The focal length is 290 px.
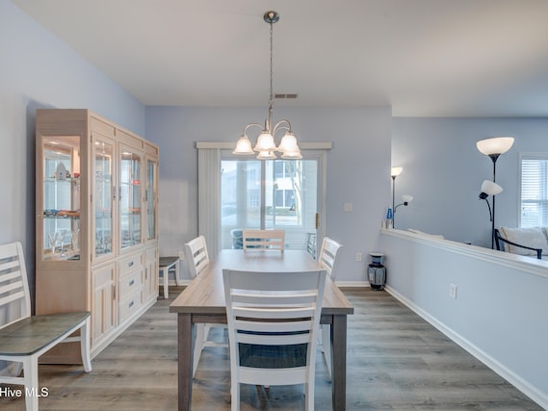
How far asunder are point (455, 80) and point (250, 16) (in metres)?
2.48

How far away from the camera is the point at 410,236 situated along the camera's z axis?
136 inches

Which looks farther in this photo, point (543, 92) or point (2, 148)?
point (543, 92)

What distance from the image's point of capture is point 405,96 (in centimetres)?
376

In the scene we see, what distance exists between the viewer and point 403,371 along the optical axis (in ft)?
7.08

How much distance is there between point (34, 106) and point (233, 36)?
1644mm

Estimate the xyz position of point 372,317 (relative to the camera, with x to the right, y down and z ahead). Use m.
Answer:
(1.06, 1.21, 3.13)

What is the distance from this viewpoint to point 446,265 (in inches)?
110

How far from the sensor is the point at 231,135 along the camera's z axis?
4.15 metres

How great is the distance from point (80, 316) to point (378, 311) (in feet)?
9.49

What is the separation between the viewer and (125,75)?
312 cm

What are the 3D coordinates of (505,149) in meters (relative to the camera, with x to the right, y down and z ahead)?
(2.43, -0.59, 3.07)

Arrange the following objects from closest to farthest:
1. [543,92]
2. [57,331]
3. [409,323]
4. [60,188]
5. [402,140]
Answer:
[57,331] → [60,188] → [409,323] → [543,92] → [402,140]

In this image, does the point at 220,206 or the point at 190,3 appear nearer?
the point at 190,3

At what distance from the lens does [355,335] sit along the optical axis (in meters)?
2.70

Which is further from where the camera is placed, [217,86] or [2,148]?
[217,86]

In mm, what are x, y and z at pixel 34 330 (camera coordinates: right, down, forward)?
(-1483, 774, 1746)

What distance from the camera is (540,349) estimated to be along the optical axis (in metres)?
1.83

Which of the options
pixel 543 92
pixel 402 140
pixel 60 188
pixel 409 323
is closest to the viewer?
pixel 60 188

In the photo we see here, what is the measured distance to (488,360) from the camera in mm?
2233

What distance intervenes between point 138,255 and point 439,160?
15.3 ft

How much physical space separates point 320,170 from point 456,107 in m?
2.16

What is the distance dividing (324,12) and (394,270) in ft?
10.3
